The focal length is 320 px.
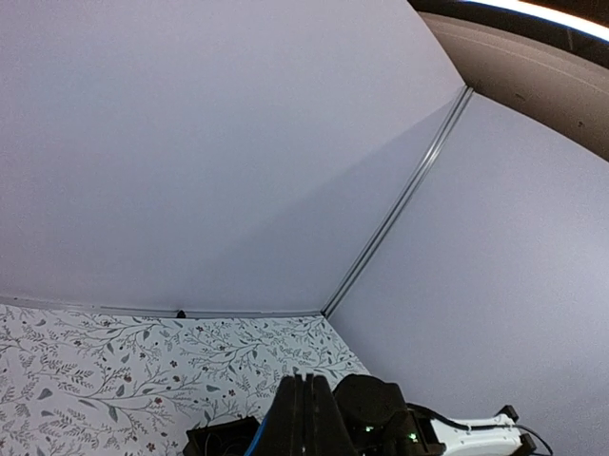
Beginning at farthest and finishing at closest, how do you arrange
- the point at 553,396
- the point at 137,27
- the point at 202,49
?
the point at 553,396 > the point at 202,49 > the point at 137,27

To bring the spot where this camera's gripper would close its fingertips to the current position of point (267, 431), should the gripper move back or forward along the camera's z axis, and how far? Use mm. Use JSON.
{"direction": "back", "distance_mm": 31}

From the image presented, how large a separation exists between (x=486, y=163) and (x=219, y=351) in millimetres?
911

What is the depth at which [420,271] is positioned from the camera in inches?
37.86

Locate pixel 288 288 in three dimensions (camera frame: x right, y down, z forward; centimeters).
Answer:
(-3.9, 19.9, 98.6)

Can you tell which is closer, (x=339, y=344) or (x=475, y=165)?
(x=475, y=165)

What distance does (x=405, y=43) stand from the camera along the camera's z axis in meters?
0.688

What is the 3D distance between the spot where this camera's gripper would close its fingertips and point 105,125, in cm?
54.2

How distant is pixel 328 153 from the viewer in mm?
769

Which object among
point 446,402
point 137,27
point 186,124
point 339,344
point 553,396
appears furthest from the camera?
point 339,344

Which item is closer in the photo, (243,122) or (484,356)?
(243,122)

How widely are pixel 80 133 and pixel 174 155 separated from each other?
0.600 ft

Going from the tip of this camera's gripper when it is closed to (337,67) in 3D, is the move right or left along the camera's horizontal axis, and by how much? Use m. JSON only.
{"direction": "right", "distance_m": 0.077}

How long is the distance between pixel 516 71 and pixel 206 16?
296.7 cm

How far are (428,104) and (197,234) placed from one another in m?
0.728

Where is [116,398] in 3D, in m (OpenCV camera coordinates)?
(-0.342, 0.324, 0.473)

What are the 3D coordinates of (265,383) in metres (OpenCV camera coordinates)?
(-0.088, 0.385, 0.715)

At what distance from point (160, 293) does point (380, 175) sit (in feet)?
2.220

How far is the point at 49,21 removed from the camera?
0.316 meters

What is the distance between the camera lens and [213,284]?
0.808 m

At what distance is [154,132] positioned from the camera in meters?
0.520

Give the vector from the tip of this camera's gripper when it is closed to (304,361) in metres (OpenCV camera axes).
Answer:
(0.009, 0.336, 0.763)

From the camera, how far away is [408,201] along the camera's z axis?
1034mm

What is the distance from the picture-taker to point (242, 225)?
75.1cm

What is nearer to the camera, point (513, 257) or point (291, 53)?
point (291, 53)

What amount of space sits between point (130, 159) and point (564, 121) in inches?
137.62

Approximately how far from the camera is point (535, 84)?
220.9cm
